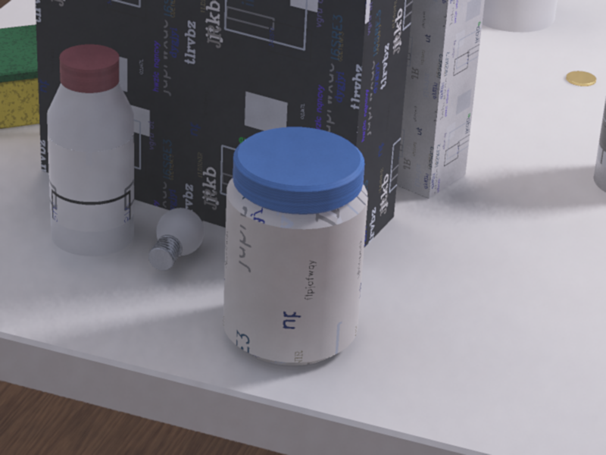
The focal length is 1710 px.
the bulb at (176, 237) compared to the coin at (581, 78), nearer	the bulb
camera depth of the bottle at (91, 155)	34.2 inches
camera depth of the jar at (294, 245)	30.8 inches
